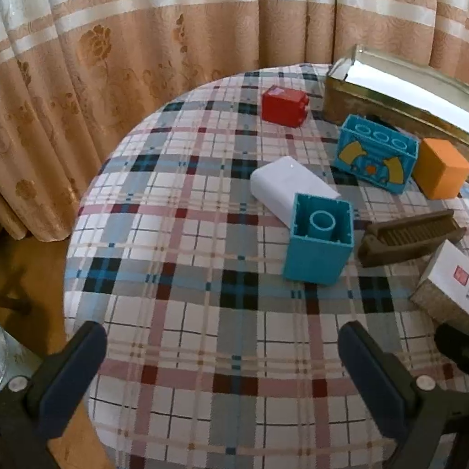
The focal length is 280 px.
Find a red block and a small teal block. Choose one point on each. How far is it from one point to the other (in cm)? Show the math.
Red block: at (283, 105), depth: about 24.6 cm
Small teal block: at (321, 229), depth: about 13.0 cm
Offset in the image plane: about 13.0 cm
Depth offset = 24.6 - 13.0 = 11.6 cm
Distance = sqrt(offset in the image plane^2 + depth offset^2) = sqrt(13.0^2 + 11.6^2) = 17.4 cm
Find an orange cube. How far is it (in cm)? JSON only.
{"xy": [441, 169], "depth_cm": 16.7}
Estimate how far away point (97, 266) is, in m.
0.162
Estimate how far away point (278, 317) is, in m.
0.143
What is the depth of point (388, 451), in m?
0.088
